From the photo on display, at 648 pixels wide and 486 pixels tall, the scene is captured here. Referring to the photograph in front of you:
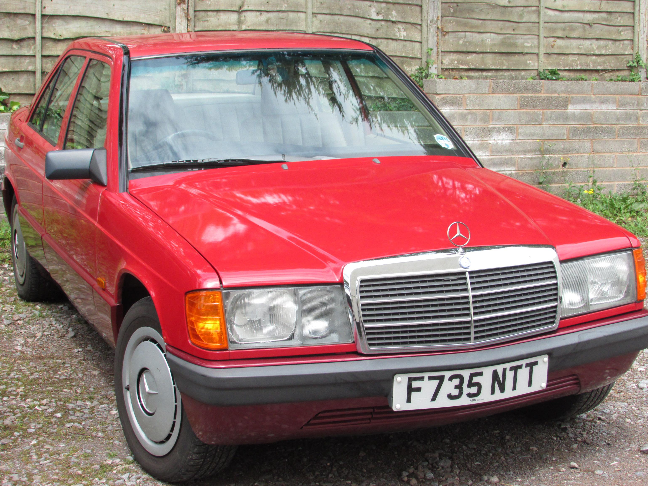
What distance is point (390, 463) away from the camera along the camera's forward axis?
296cm

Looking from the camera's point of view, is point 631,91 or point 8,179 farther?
point 631,91

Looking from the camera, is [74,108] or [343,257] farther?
[74,108]

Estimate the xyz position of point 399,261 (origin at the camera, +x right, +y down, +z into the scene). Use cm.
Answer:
(25, 6, 238)

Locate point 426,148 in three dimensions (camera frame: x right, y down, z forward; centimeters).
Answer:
(50, -46, 356)

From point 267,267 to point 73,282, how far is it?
1.68 meters

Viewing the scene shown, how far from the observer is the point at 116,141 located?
3.15 metres

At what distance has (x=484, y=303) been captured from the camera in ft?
8.08

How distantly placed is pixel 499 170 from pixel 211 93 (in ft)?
15.6

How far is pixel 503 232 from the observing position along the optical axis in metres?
2.62

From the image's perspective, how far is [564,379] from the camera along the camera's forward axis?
2.64 meters

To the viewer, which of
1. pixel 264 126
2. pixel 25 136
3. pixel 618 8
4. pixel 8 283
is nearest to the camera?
pixel 264 126

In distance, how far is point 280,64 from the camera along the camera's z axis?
11.6 ft

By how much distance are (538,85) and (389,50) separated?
1576 millimetres

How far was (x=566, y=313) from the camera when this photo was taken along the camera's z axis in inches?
104

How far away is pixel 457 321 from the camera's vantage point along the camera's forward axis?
7.97 ft

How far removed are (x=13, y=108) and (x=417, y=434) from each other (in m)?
5.13

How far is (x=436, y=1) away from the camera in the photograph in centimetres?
747

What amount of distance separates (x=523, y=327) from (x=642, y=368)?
71.2 inches

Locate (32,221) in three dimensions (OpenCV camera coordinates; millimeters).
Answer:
(-1739, -128, 4357)

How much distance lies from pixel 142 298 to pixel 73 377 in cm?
129

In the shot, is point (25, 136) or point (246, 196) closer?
point (246, 196)

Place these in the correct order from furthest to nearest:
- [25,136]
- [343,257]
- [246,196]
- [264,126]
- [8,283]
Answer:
1. [8,283]
2. [25,136]
3. [264,126]
4. [246,196]
5. [343,257]
